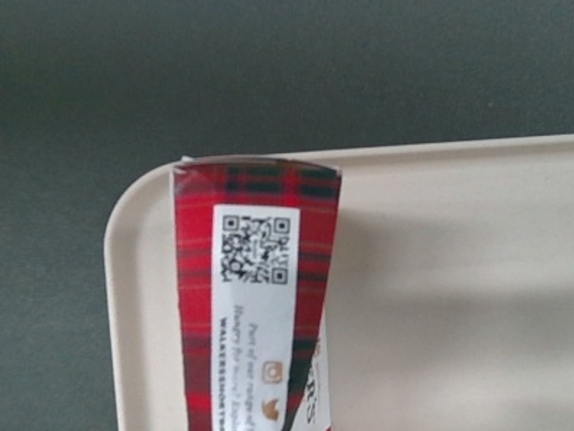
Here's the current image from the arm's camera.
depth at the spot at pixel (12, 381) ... 22.6 cm
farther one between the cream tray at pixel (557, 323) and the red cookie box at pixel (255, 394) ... the cream tray
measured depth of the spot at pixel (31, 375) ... 22.6 cm
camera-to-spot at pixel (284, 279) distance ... 10.9 cm
